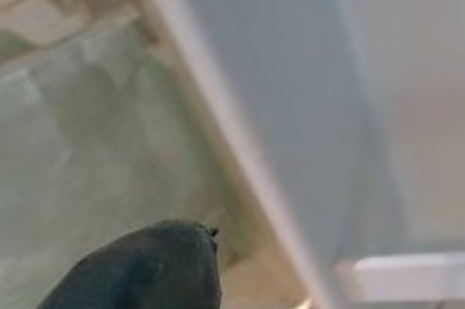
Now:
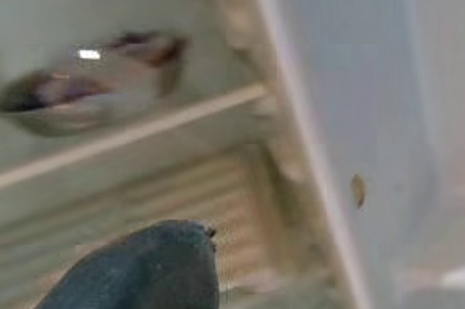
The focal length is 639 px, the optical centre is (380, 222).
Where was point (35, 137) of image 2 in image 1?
out of view
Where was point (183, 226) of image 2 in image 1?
on the gripper
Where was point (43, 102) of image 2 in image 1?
out of view
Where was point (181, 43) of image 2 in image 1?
out of view
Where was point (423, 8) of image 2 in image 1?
out of view
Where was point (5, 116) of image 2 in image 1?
out of view
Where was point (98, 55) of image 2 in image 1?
out of view
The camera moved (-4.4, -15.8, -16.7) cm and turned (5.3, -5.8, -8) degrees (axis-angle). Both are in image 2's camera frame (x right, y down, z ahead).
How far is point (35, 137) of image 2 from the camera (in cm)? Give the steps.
In image 1: out of view, so can't triangulate
Depth ≈ 47.9 cm
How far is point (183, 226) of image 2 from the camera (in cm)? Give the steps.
In image 1: it moves with the camera, so can't triangulate
Depth ≈ 9.3 cm
